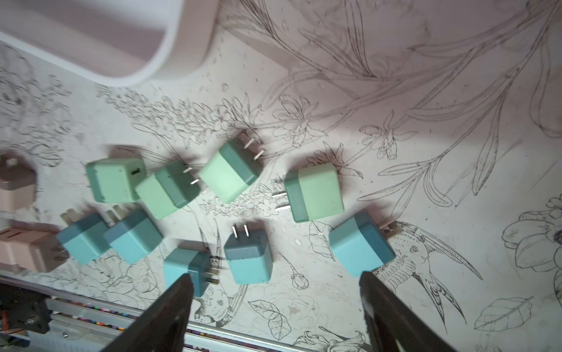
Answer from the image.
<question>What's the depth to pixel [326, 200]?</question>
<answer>17.0 cm.</answer>
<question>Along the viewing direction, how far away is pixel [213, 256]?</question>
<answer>23.8 cm.</answer>
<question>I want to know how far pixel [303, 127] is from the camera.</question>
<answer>18.2 cm.</answer>
